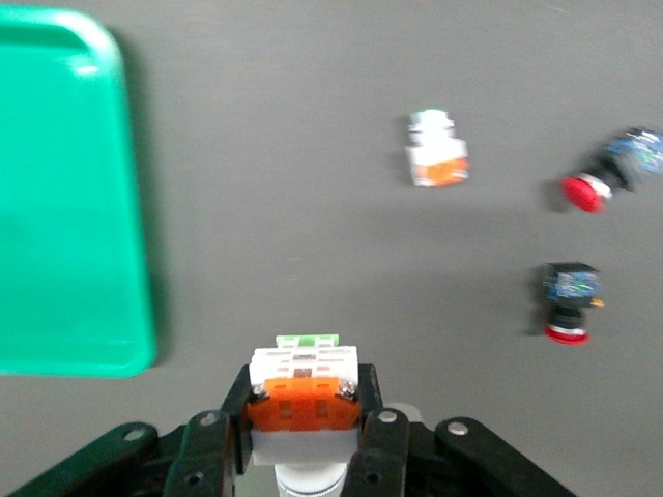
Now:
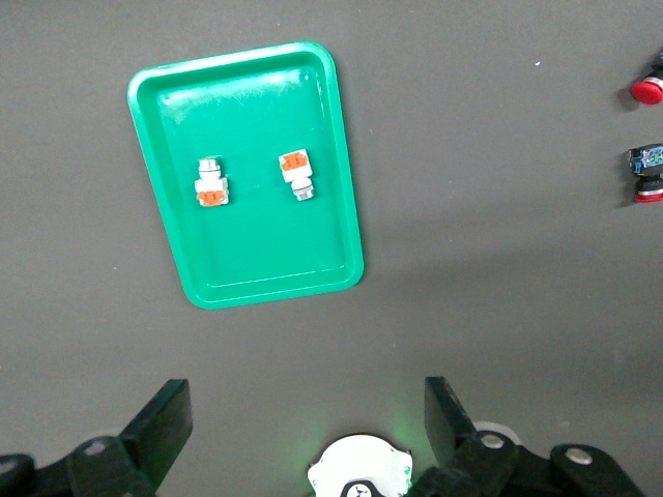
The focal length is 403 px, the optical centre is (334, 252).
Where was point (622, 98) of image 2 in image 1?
[549, 193]
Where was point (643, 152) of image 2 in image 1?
[563, 275]
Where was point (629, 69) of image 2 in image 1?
[566, 155]
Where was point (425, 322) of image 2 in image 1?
hidden
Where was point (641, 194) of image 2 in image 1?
[552, 328]
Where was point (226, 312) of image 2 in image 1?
out of view
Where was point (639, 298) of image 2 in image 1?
[532, 449]
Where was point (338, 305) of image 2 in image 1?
[126, 388]
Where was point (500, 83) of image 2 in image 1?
[380, 134]
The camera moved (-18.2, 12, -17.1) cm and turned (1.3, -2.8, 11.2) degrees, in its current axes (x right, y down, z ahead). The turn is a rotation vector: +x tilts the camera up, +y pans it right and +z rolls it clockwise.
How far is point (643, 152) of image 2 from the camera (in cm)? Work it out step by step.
Same point in image 1: (563, 275)
Lens distortion: small
Corrected for the turn = (563, 275) rotated by (-1.3, 2.8, -11.2) degrees = (591, 237)
Parallax in y = 237 − 152 = 85 px
Pixels from centre = 237 − 252 = -15 px
Depth = (focal length × move down − pixels from centre × move ahead) ÷ parallax = (403 × 12 − (-15) × (-17.1)) ÷ 85 = (4836 − 256.5) ÷ 85 = 4579.5 ÷ 85 = 53.9 cm
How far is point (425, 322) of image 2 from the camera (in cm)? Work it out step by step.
Same point in image 1: hidden, so can't triangulate
Depth ≈ 63.6 cm
